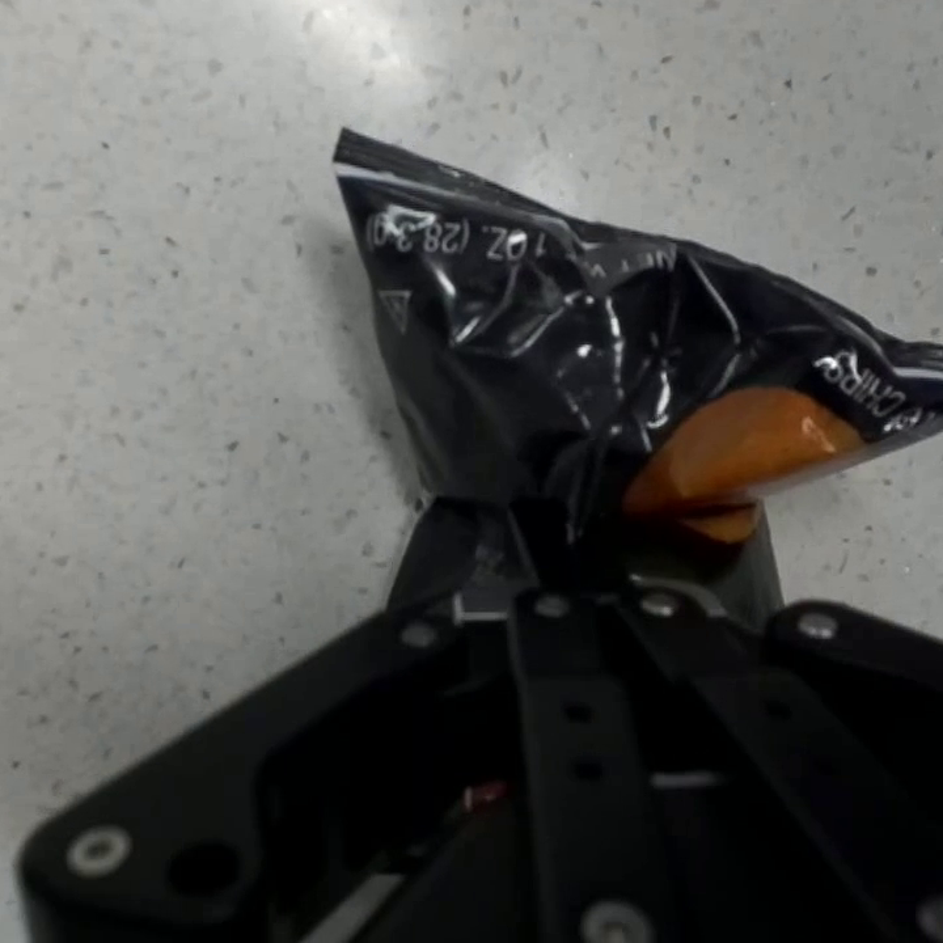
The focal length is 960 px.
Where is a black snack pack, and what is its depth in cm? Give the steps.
Location: (635, 381)
Opposite edges: (603, 518), (692, 242)
Size in the image = √((692 - 603)² + (518 - 242)²) = 290 px
Actual size ≈ 4.6 cm
Distance = focal length · actual size / size in the image = 960 · 4.6 / 290 = 15.2 cm
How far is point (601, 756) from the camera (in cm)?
8.9
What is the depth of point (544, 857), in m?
0.076
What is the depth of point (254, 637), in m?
0.219
